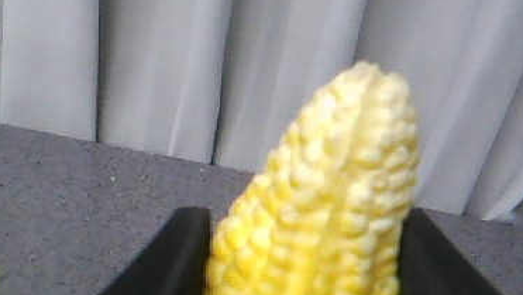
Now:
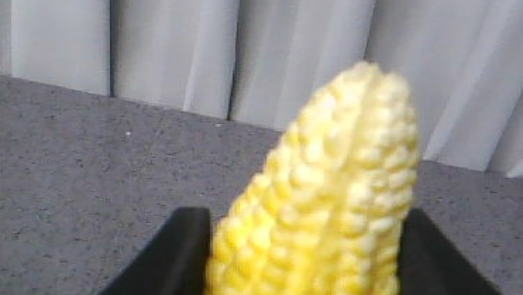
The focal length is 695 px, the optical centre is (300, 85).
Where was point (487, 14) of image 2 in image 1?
[460, 63]
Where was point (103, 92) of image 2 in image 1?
[89, 138]
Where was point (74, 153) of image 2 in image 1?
[59, 197]
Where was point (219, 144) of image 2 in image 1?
[202, 189]
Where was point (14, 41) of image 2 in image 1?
[2, 88]
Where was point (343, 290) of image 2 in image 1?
moved
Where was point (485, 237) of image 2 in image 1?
hidden
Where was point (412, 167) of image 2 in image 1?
moved
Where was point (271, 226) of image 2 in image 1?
moved
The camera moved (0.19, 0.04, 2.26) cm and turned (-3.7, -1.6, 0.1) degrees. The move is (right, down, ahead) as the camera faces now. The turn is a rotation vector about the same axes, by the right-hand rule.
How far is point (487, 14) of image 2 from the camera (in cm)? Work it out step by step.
In image 1: (460, 63)
Lens distortion: small
Without the rotation = (460, 63) rotated by (3.7, 1.6, -0.1) degrees = (481, 17)
Shift in x = 481 − 487 = -6 px, too small to triangulate
Depth by eye ≈ 63.2 cm
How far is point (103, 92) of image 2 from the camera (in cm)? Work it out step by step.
In image 1: (89, 138)
Lens distortion: small
Without the rotation = (89, 138) rotated by (3.7, 1.6, -0.1) degrees = (111, 93)
Shift in x = 111 − 103 = 8 px, too small to triangulate
Depth by eye ≈ 69.5 cm
